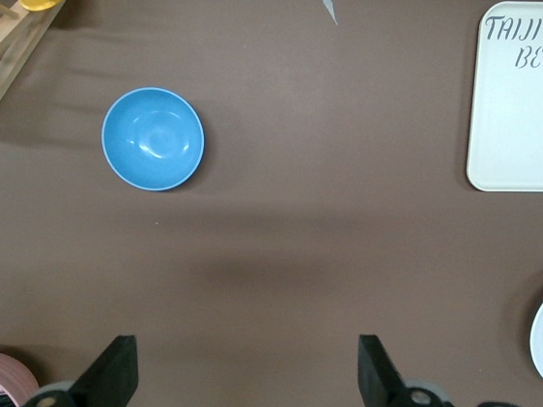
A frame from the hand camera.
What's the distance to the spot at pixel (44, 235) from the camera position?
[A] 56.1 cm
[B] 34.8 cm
A
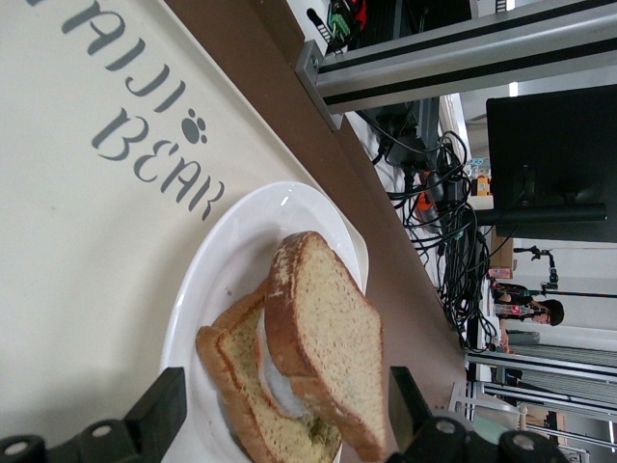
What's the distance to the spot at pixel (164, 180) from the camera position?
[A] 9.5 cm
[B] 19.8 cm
B
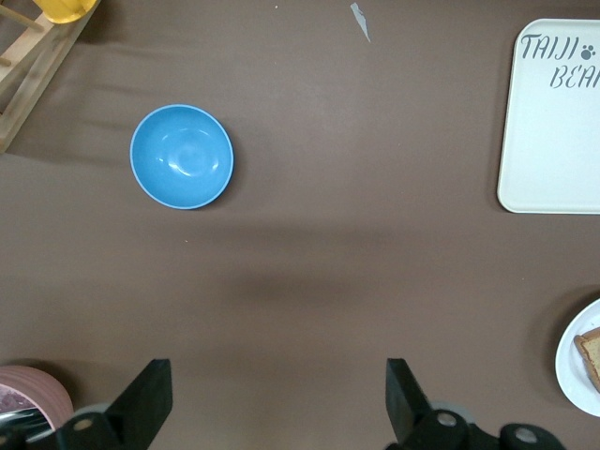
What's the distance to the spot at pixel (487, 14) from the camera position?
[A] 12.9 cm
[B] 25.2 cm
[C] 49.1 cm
C
